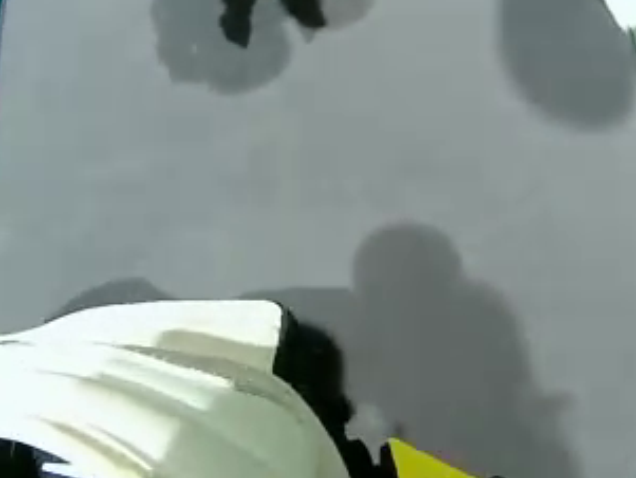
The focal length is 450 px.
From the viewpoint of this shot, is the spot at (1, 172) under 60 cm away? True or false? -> True.
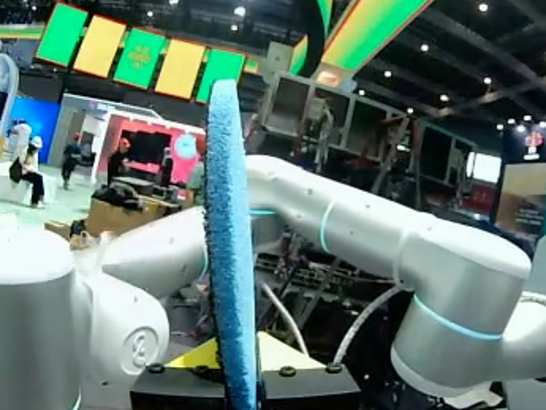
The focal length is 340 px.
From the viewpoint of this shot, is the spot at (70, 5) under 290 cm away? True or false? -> False.
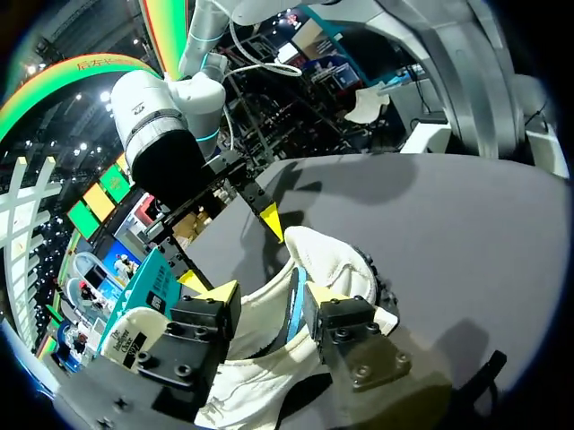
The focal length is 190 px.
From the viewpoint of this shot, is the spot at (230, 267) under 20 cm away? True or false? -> False.
